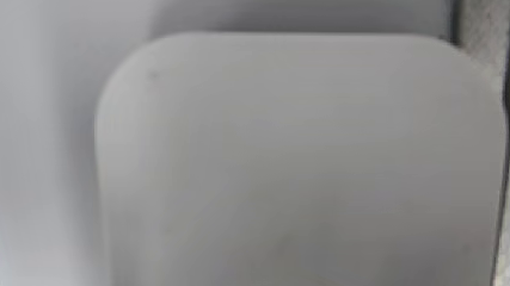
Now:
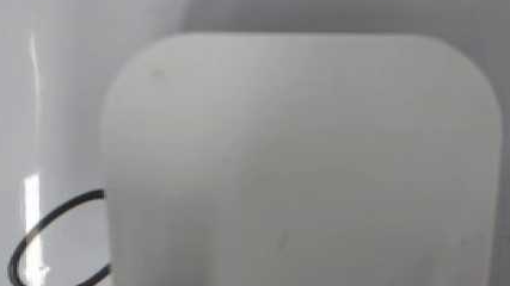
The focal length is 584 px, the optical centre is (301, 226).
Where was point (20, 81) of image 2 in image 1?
out of view
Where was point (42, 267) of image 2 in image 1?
out of view
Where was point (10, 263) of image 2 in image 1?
out of view
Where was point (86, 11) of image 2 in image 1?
out of view
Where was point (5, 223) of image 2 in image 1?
out of view
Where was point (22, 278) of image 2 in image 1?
out of view
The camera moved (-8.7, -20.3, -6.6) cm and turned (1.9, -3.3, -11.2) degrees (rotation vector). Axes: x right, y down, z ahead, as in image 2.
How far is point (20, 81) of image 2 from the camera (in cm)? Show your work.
In image 1: out of view, so can't triangulate
Depth by eye ≈ 14.3 cm
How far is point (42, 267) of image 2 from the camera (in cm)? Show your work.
In image 1: out of view, so can't triangulate
Depth by eye ≈ 16.1 cm
